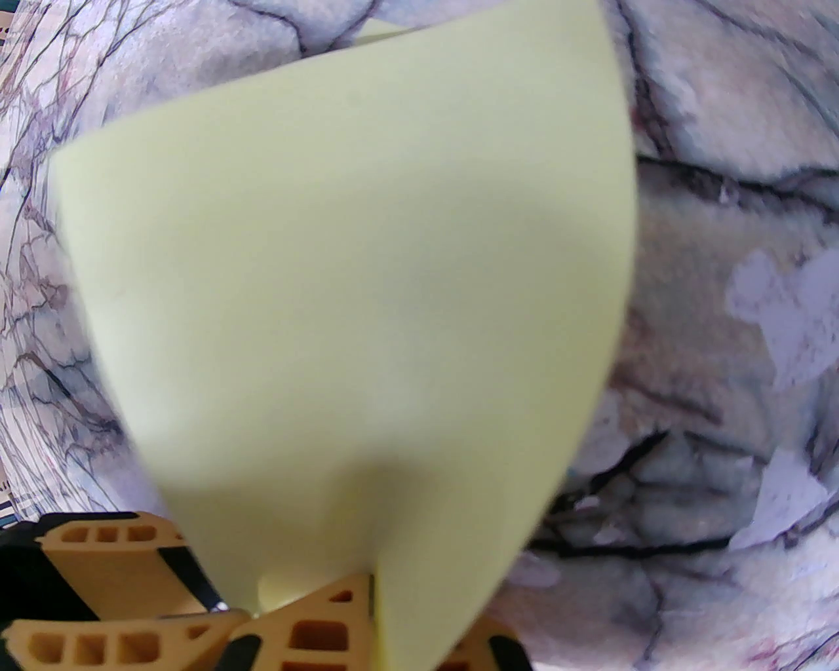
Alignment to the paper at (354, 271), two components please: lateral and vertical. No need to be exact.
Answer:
Left by 0.01 metres and up by 0.06 metres.
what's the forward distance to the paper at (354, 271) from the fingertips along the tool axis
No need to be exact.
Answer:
0.02 metres.
